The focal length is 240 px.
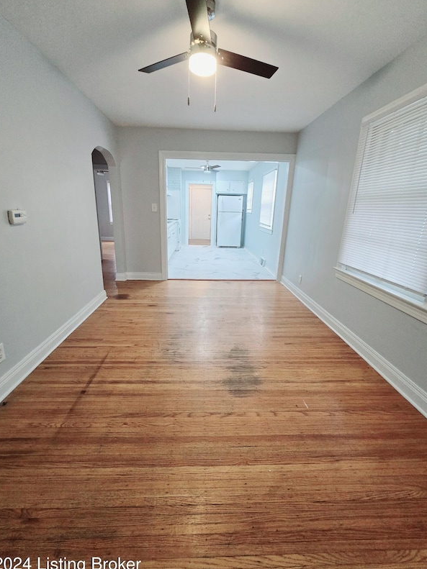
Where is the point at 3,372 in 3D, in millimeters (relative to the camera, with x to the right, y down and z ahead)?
(-1445, 607, 1612)

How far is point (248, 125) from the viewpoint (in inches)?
139

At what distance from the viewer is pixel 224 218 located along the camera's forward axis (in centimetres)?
793

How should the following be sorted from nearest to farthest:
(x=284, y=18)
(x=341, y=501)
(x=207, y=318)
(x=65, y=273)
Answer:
(x=341, y=501) → (x=284, y=18) → (x=65, y=273) → (x=207, y=318)

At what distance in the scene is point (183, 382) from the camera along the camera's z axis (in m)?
1.81

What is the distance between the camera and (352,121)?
97.0 inches

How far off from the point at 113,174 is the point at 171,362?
3.27m

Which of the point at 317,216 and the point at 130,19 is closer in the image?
the point at 130,19

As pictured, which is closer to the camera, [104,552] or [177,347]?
[104,552]

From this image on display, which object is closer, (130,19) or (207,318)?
(130,19)

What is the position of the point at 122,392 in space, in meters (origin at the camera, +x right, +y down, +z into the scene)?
(-0.65, 0.77, 1.68)

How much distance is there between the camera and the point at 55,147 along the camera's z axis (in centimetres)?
215

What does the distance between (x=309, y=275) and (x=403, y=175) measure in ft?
5.55

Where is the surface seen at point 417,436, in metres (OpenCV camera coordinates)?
(1.22, 0.91, 1.45)

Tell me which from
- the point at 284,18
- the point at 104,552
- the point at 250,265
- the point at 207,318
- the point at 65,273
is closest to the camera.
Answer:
the point at 104,552

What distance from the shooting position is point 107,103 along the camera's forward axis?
2.84 meters

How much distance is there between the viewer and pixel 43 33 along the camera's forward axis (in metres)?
1.71

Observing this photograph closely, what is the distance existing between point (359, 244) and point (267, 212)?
11.0 ft

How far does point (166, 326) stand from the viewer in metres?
2.64

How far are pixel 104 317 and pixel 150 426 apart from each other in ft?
5.75

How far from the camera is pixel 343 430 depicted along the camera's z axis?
147cm

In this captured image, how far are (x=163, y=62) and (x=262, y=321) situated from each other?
2.53m

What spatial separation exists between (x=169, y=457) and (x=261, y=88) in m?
3.19
